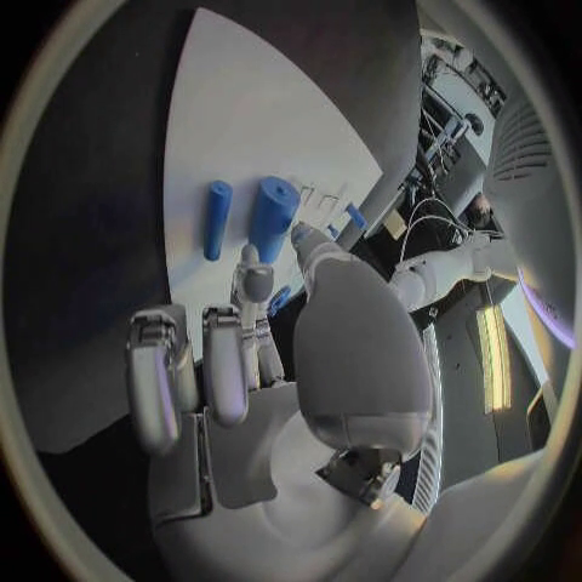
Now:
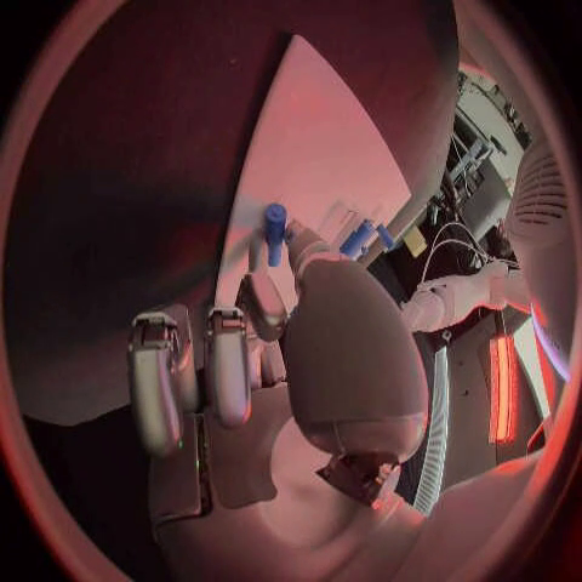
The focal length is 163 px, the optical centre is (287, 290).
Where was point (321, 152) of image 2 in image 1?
[257, 122]
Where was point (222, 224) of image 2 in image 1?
[159, 215]
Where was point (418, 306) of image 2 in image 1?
[398, 286]
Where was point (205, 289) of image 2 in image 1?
[157, 285]
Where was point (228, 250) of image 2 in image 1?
[171, 241]
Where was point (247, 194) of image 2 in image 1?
[178, 179]
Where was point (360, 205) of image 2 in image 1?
[321, 181]
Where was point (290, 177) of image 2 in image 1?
[224, 154]
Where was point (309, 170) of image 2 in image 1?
[246, 144]
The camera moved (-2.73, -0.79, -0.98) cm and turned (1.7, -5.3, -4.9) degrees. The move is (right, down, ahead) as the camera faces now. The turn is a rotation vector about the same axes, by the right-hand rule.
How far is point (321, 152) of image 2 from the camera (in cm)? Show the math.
Match in image 1: (257, 122)
Lens distortion: too large to triangulate
Depth ≈ 9.4 cm
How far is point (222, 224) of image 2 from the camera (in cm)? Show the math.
Match in image 1: (159, 215)
Lens distortion: too large to triangulate
Depth ≈ 9.9 cm
